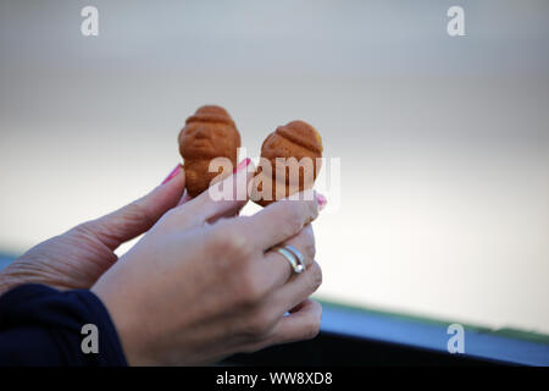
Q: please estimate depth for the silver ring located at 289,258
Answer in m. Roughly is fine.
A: Roughly 0.26 m from the viewpoint.
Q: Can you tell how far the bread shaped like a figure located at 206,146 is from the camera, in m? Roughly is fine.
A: I'd say 0.31 m.
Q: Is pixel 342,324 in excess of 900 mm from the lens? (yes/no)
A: No.
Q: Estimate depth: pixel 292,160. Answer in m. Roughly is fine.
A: 0.31 m, roughly.
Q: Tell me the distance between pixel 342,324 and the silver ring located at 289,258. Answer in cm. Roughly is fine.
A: Roughly 18 cm in a straight line.
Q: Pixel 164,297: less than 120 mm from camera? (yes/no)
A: No.
